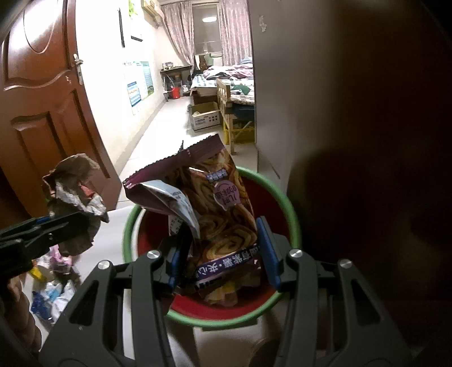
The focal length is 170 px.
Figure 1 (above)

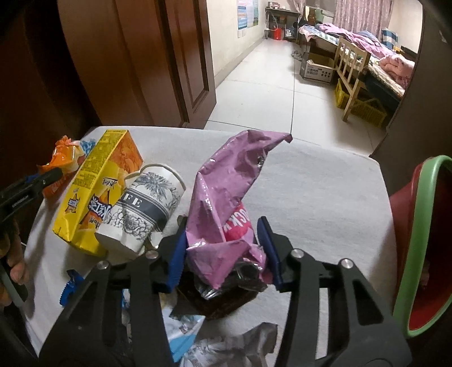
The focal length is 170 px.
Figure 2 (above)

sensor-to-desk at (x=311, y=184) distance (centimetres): 17.6
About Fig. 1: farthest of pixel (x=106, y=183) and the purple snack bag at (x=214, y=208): pixel (x=106, y=183)
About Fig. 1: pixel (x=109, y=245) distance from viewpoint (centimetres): 26.9
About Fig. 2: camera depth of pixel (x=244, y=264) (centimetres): 8.4
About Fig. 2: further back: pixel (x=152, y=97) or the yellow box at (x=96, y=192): pixel (x=152, y=97)
